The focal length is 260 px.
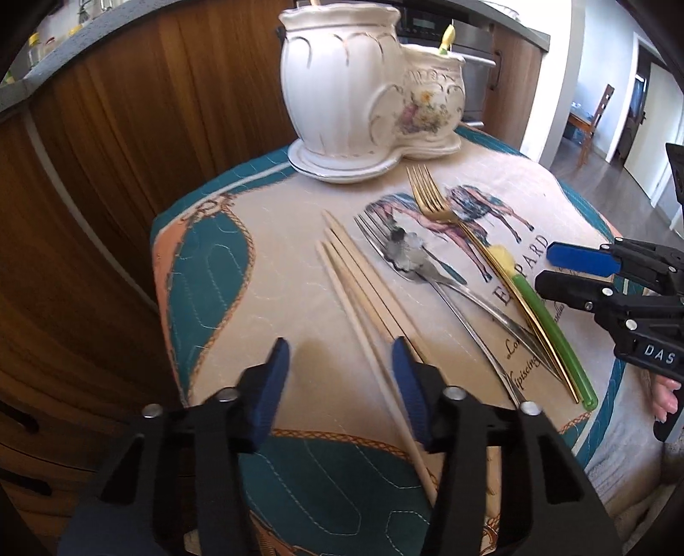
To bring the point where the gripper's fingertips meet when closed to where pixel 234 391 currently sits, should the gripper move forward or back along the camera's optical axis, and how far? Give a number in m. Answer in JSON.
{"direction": "back", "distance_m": 0.055}

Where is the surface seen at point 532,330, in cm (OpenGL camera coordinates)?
(12.1, -3.1, -13.0)

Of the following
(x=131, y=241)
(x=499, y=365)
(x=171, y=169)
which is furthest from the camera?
(x=131, y=241)

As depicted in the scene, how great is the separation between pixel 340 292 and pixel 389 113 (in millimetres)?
132

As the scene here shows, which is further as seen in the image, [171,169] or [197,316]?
[171,169]

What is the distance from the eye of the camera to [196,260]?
169 millimetres

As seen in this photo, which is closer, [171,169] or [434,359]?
[434,359]

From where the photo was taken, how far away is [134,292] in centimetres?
45.0

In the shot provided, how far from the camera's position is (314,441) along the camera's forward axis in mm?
105

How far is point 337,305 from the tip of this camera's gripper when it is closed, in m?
0.028

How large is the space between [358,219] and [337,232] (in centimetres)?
2.0

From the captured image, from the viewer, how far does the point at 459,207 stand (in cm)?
19.8

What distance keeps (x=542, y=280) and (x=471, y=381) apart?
76mm

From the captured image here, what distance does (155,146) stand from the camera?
31.3cm

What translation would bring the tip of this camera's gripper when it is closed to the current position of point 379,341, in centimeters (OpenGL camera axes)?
(2.2, 0.3, -0.5)

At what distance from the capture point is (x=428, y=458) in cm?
9.7

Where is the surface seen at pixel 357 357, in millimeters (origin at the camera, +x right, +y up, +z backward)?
(9, -39, -131)

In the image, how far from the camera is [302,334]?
5.47 inches

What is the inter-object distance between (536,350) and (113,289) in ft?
1.962

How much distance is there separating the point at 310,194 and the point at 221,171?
0.315 meters

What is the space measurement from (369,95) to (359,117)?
18 millimetres

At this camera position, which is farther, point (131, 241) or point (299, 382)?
point (131, 241)

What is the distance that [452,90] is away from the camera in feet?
0.538

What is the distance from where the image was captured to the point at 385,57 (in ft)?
0.402

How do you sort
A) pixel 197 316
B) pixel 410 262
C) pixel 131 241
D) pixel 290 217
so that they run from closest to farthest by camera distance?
pixel 197 316 < pixel 410 262 < pixel 290 217 < pixel 131 241

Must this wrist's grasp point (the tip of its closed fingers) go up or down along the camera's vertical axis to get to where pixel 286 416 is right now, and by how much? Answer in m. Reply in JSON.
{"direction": "down", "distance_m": 0.030}

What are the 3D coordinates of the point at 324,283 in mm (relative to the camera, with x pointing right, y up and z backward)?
(-8, -2, -158)
